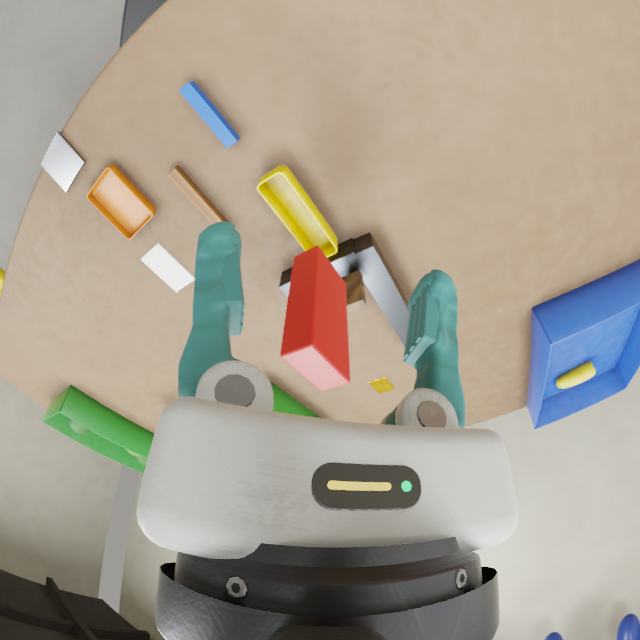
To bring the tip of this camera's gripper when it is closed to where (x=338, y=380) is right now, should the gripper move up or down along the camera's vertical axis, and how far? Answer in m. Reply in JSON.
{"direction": "down", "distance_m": 0.088}

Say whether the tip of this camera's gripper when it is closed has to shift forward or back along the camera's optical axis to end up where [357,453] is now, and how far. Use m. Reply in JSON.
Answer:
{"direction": "back", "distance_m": 0.074}

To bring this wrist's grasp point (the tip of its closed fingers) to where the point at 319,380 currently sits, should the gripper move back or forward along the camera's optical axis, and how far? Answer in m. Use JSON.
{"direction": "forward", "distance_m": 0.204}

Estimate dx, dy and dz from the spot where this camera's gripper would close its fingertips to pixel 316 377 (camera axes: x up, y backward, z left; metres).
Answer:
(-0.084, -0.199, 0.009)

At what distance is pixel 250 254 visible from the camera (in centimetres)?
58.7

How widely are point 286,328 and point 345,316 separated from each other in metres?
0.100

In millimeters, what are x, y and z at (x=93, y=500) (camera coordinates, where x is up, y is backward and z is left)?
(-3075, -3458, 3859)

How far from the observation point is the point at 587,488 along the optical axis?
3.975 feet

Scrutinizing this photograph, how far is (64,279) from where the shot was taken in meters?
0.627

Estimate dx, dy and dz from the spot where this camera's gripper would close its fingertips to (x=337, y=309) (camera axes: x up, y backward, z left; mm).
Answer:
(-10, -250, -17)

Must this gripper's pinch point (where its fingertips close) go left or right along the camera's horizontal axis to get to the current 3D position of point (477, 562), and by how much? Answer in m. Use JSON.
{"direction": "right", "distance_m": 0.022}

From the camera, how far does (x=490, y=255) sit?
56.3cm

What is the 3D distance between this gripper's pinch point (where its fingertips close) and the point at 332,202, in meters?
0.423

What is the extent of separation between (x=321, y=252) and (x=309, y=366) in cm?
16.4

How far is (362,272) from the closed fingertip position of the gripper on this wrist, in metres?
0.443

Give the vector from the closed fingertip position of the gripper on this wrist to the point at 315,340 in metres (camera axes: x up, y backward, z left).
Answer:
(-0.042, -0.166, 0.009)

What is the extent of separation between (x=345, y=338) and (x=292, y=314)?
0.246ft

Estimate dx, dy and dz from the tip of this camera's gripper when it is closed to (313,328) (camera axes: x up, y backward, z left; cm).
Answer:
(-3.1, -17.3, 1.1)

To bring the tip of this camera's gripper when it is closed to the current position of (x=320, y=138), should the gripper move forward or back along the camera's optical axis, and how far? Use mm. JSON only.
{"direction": "forward", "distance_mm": 295}

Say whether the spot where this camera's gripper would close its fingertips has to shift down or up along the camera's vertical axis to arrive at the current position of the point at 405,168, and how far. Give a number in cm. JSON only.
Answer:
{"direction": "up", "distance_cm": 23.0}
